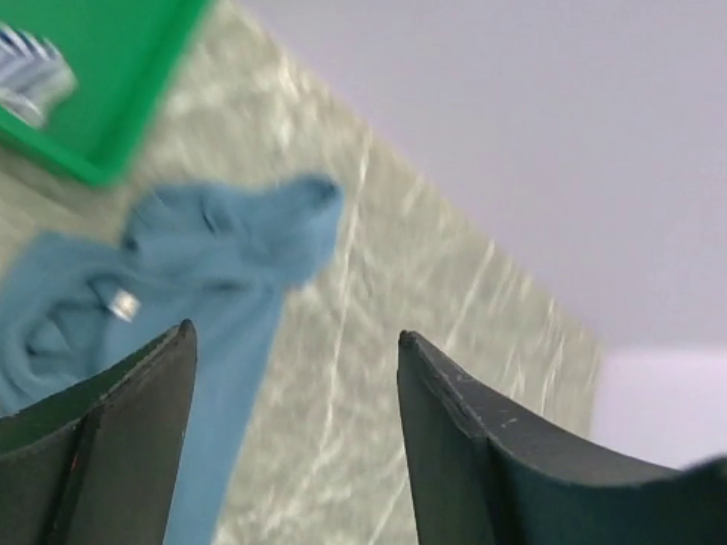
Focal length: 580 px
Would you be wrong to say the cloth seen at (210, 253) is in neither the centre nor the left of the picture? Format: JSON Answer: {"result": "yes"}
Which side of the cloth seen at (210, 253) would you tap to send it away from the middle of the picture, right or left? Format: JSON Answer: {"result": "right"}
